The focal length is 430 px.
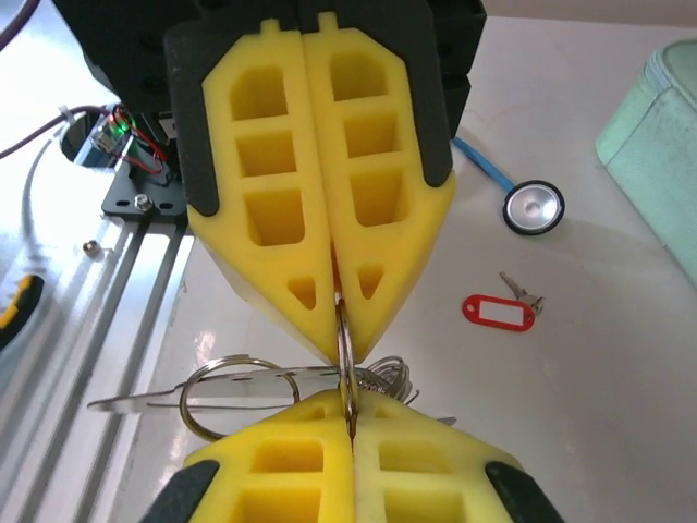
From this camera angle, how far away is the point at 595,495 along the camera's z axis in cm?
24.0

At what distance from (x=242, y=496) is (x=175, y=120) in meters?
0.066

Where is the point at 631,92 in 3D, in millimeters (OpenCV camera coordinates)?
(239, -142, 355)

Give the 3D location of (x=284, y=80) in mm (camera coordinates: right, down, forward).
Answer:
(-12, -35, 82)

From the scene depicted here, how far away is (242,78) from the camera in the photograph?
0.272 ft

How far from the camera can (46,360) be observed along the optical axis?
275 mm

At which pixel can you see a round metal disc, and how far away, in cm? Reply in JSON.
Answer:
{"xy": [534, 208], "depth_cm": 33.8}

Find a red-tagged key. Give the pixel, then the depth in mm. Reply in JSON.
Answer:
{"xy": [501, 311], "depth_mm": 299}

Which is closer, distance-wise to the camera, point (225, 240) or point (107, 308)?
point (225, 240)

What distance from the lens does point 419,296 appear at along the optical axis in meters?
0.308

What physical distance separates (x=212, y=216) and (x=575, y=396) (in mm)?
274

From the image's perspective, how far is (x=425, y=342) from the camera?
288 millimetres

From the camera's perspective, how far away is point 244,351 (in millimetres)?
282

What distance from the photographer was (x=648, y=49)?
50.1cm

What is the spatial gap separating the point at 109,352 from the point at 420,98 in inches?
10.85

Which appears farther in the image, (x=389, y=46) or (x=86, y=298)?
(x=86, y=298)

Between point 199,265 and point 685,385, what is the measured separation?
34.2 cm

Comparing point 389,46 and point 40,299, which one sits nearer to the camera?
point 389,46

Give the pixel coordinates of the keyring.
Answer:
(346,353)

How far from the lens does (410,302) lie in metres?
0.305
